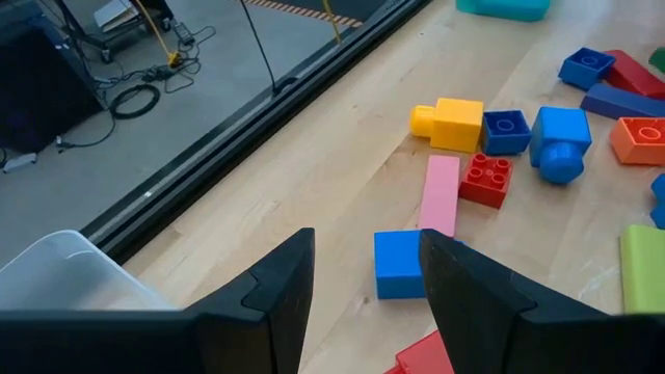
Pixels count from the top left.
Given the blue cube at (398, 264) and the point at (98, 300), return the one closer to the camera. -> The blue cube at (398, 264)
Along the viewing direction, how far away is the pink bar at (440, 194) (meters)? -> About 0.244 m
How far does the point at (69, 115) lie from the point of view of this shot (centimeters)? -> About 185.4 cm
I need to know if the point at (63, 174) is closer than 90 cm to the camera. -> No
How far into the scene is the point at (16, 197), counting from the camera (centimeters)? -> About 157.2 cm
